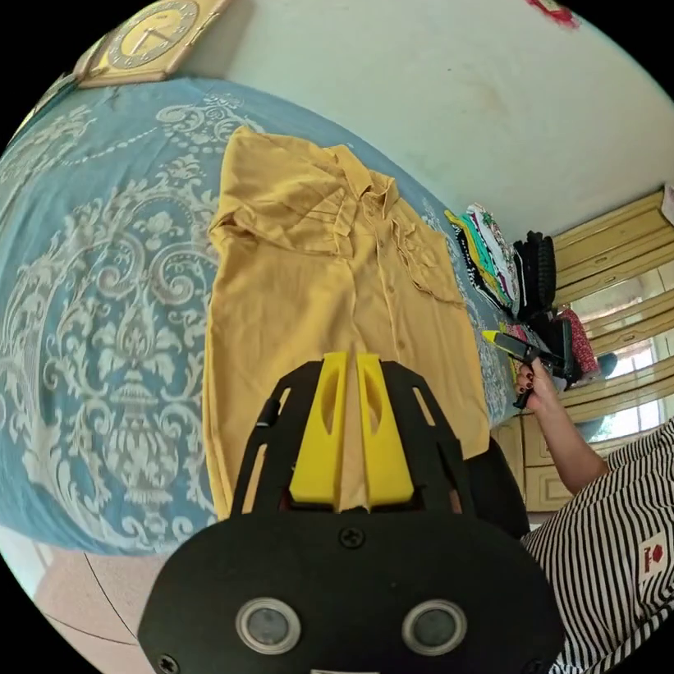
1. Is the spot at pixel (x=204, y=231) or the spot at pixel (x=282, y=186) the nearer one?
the spot at pixel (x=204, y=231)
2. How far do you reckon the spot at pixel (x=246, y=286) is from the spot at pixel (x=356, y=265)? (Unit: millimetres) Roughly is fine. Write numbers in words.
two hundred seventeen millimetres
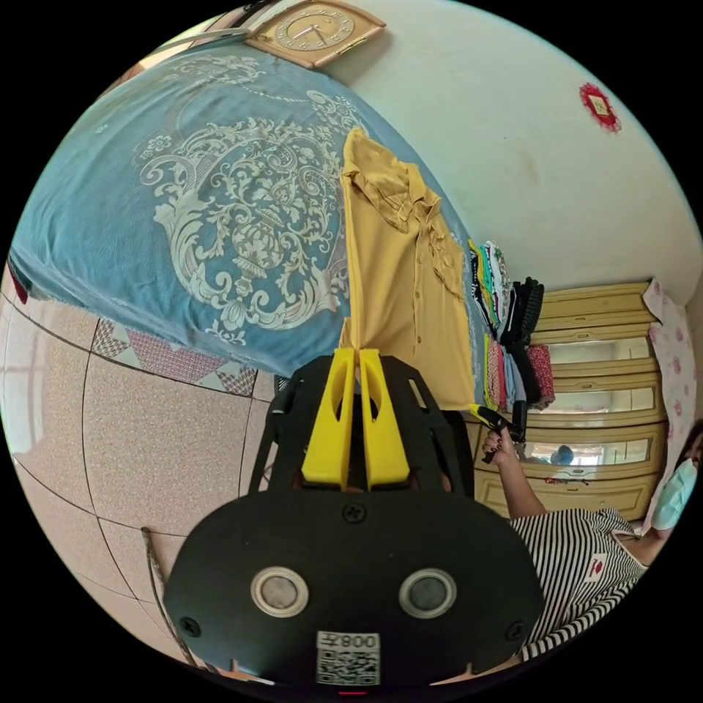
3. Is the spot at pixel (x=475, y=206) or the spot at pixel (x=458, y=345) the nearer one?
the spot at pixel (x=458, y=345)
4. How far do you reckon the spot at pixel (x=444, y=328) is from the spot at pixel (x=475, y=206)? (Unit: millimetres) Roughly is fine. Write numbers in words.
nine hundred seventy-two millimetres
